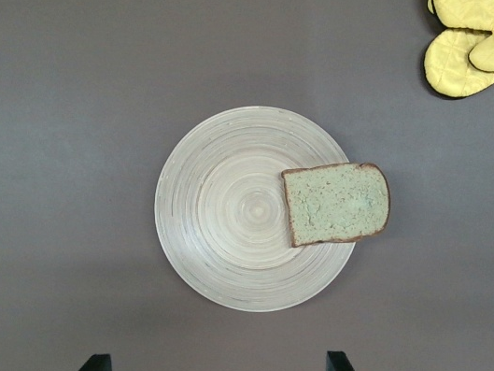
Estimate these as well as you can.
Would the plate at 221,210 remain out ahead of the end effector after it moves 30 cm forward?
Yes
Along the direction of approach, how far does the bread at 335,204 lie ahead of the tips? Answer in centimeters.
35 cm
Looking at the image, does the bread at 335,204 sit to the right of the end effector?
Yes
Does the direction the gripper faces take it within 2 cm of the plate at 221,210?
No
